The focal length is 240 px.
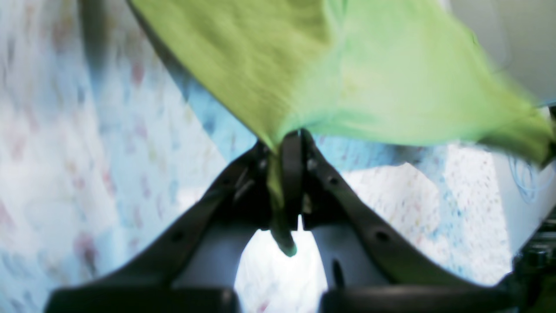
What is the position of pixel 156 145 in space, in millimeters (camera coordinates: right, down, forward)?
(-126, -13, 234)

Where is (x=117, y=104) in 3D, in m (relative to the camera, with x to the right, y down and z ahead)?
(-0.158, -0.052, 0.224)

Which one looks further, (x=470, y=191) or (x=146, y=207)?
(x=470, y=191)

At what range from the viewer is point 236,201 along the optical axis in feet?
0.27

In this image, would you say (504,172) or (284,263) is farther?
(504,172)

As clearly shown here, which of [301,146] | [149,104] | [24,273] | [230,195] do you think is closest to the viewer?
[230,195]

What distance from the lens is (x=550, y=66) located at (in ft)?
1.77

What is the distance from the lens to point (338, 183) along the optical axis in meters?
0.09

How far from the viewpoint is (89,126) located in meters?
0.21

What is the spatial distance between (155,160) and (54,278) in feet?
0.38

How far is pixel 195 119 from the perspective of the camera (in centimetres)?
25.6

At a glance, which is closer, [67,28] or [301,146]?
[301,146]

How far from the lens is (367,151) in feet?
1.15

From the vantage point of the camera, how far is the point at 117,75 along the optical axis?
0.739 ft

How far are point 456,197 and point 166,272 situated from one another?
1.739 ft

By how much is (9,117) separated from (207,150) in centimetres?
15.9

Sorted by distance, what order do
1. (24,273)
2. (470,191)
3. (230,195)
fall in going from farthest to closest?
(470,191) > (24,273) > (230,195)

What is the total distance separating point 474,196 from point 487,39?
0.44m

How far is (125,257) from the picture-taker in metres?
0.20

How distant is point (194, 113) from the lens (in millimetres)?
256

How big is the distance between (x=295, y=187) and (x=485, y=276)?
1.955ft

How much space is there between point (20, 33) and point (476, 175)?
27.92 inches

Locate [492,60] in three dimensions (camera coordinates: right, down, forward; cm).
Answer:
(55.2, -26.0, 61.2)
